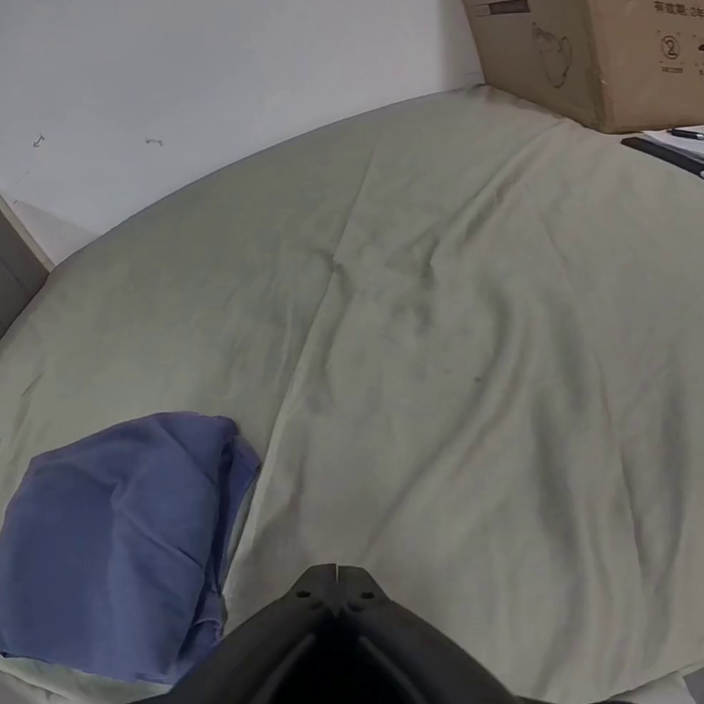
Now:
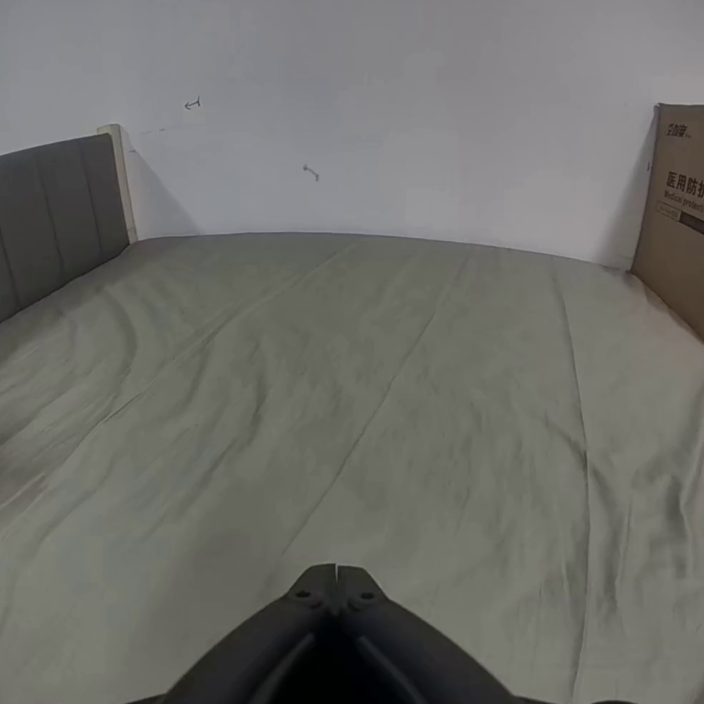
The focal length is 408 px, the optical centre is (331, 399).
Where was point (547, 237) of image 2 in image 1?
[384, 89]
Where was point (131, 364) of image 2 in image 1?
[38, 360]
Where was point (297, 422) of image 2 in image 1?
[121, 341]
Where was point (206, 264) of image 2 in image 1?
[95, 260]
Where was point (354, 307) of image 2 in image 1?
[185, 236]
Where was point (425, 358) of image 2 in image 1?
[222, 248]
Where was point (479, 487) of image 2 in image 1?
[227, 325]
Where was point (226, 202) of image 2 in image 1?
[104, 201]
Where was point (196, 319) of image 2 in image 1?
[80, 306]
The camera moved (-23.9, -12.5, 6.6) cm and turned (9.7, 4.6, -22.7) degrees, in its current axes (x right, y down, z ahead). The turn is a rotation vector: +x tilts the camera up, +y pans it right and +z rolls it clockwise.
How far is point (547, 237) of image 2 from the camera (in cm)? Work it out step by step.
In image 1: (384, 89)
Lens distortion: too large to triangulate
Depth by eye ≈ 95.2 cm
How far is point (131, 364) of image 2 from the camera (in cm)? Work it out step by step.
In image 1: (38, 360)
Lens distortion: too large to triangulate
Depth by eye ≈ 50.2 cm
